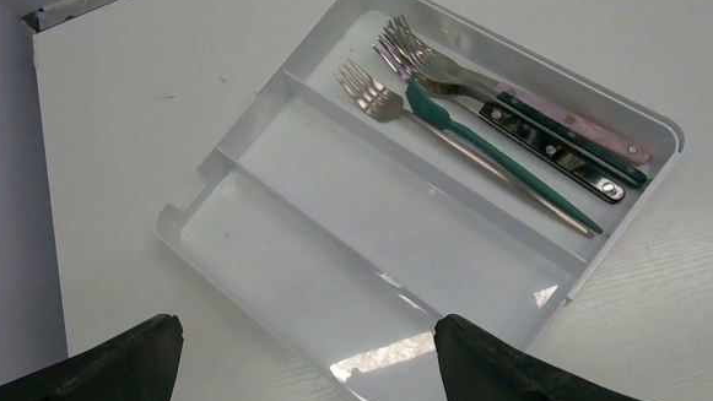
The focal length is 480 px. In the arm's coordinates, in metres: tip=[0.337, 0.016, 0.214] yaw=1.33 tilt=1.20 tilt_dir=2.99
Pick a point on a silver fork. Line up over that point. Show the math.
Silver fork: pixel (378, 101)
Where the gripper would land: (376, 371)
Gap right in the picture ≈ 0.012 m
Gap up in the picture ≈ 0.208 m
Picture right, in the arm's axes = (cos(yaw), sin(yaw)) = (cos(1.33), sin(1.33)) = (0.238, 0.971)
Picture up, in the arm's axes = (-sin(yaw), cos(yaw)) = (-0.971, 0.238)
Move = gap right · picture right + gap up · picture up = 0.012 · (0.238, 0.971) + 0.208 · (-0.971, 0.238) = (-0.199, 0.061) m
New position = tip + move = (0.337, 0.016) + (-0.199, 0.061) = (0.138, 0.077) m
Length of the move = √((-0.199)² + 0.061²) = 0.208 m
Lined up before moving (within 0.02 m)? 0.208 ≥ 0.02, so no
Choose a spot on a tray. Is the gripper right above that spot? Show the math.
Tray: pixel (349, 232)
Where the gripper would land: (376, 371)
Gap right in the picture ≈ -0.016 m
Gap up in the picture ≈ 0.102 m
Picture right, in the arm's axes = (cos(yaw), sin(yaw)) = (cos(1.33), sin(1.33)) = (0.238, 0.971)
Picture up, in the arm's axes = (-sin(yaw), cos(yaw)) = (-0.971, 0.238)
Move = gap right · picture right + gap up · picture up = -0.016 · (0.238, 0.971) + 0.102 · (-0.971, 0.238) = (-0.103, 0.009) m
New position = tip + move = (0.337, 0.016) + (-0.103, 0.009) = (0.234, 0.025) m
Length of the move = √((-0.103)² + 0.009²) = 0.103 m
Lined up (within 0.02 m)? 0.103 ≥ 0.02, so no
